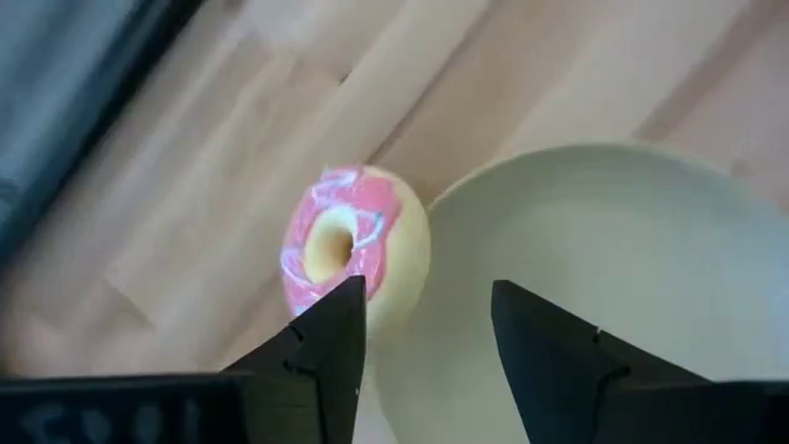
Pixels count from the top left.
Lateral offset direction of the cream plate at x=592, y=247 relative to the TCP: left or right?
right
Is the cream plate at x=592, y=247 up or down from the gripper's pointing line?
down
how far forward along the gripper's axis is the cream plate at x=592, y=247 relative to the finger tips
approx. 8.2 cm
